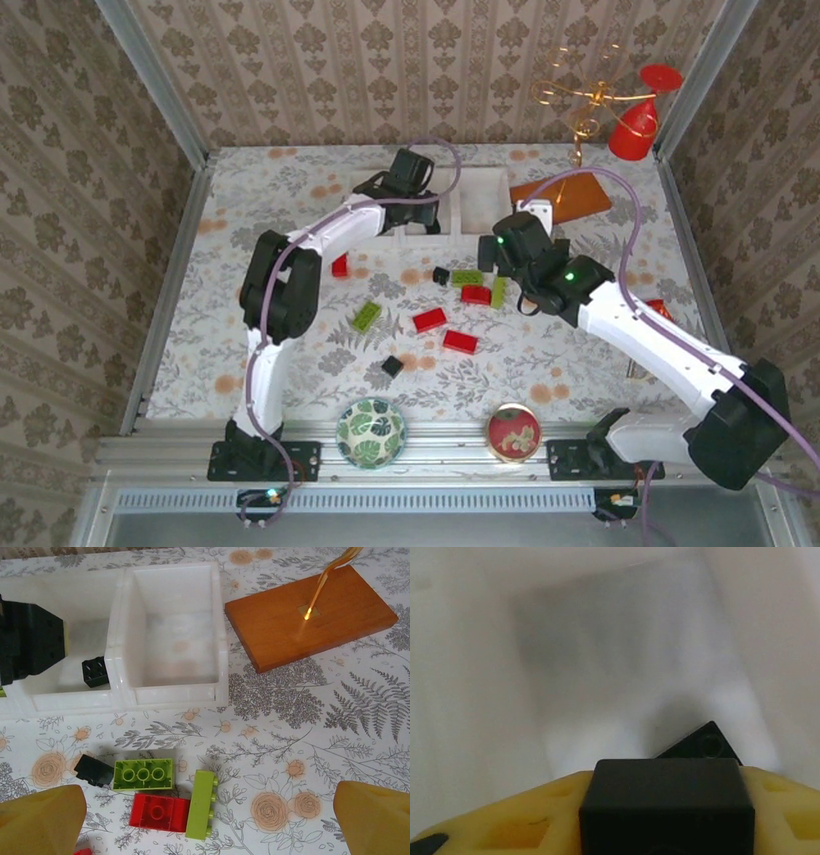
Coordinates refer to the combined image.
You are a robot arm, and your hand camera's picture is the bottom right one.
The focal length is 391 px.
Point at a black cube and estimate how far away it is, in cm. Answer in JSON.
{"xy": [667, 821], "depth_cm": 6.8}
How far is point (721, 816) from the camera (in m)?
0.068
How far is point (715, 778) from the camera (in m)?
0.078
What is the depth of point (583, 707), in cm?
17.4
